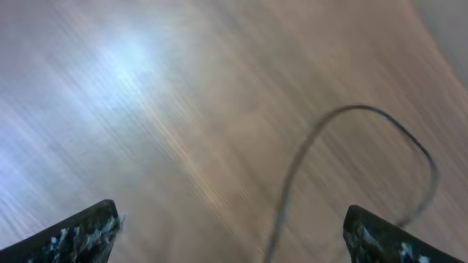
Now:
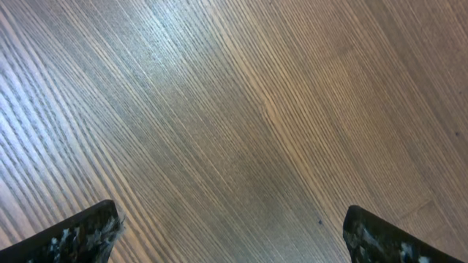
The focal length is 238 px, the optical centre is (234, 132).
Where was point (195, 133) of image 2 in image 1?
[118, 194]
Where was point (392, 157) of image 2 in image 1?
[304, 195]
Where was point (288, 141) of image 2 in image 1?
[209, 192]
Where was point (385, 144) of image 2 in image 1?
[296, 185]
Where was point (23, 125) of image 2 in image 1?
out of view
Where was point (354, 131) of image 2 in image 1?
[268, 176]
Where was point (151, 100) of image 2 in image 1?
[72, 167]
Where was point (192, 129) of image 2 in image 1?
[115, 191]
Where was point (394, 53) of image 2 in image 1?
[293, 108]
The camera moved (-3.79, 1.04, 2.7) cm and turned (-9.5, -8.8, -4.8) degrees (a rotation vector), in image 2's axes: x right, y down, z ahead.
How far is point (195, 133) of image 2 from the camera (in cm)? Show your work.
Match in image 1: (118, 194)
Lens distortion: small
Corrected for the turn = (118, 194) rotated by (9.5, 8.8, 4.8) degrees = (160, 143)
Shift in x = 160 - 195 = -35 px
Pixels from centre = 160 - 234 = -74 px
Depth = (focal length · move right - pixels from centre · move ahead) / shift = (238 · (-3.79) - (-74) · 2.7) / (-35) = (-902.02 - (-199.8)) / (-35) = -702.22 / (-35) = 20.1 cm
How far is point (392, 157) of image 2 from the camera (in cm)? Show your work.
Match in image 1: (304, 195)
Lens distortion: small
Corrected for the turn = (304, 195) rotated by (9.5, 8.8, 4.8) degrees = (339, 164)
Shift in x = 339 - 392 = -53 px
Pixels from centre = 339 - 234 = 105 px
Depth = (focal length · move right - pixels from centre · move ahead) / shift = (238 · (-3.79) - 105 · 2.7) / (-53) = (-902.02 - 283.5) / (-53) = -1185.52 / (-53) = 22.4 cm
